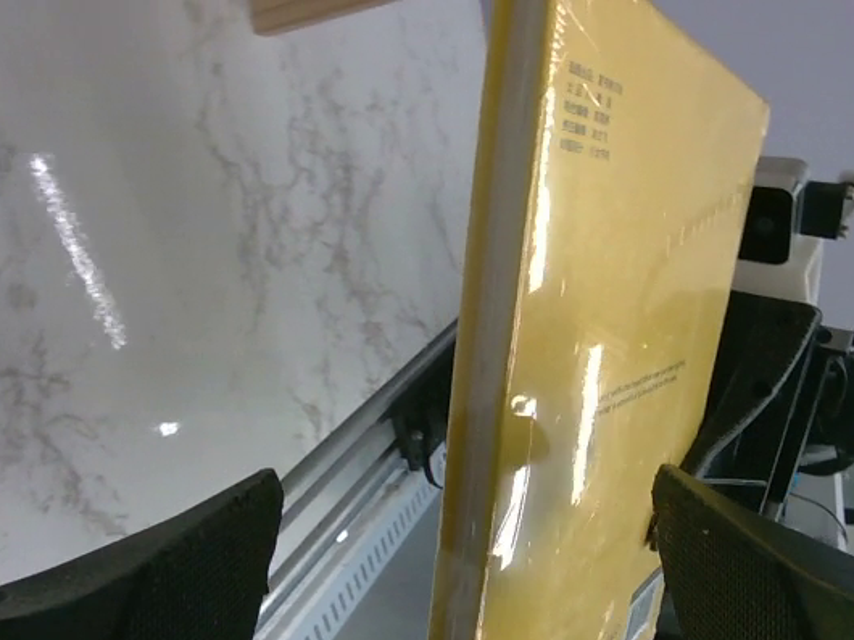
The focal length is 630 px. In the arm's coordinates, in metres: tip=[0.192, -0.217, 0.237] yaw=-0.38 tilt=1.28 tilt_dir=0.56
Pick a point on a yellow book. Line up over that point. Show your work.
Yellow book: at (617, 152)
Where the gripper would land: (461, 467)
Offset right in the picture ≈ -0.006 m (measured parallel to the ground, though from here the point appears right of the landing spot)
Offset up in the picture ≈ 0.066 m
Picture right, in the arm's axes = (cos(yaw), sin(yaw)) = (cos(-0.38), sin(-0.38)) = (0.929, -0.371)
Picture up, in the arm's axes = (-sin(yaw), cos(yaw)) = (0.371, 0.929)
Move = offset right · picture right + offset up · picture up = -0.006 · (0.929, -0.371) + 0.066 · (0.371, 0.929) = (0.019, 0.064) m
New position = tip + move = (0.192, -0.217) + (0.019, 0.064) = (0.211, -0.153) m
Length of the move = √(0.019² + 0.064²) = 0.067 m
Lined up already (within 0.02 m)? 0.067 ≥ 0.02, so no
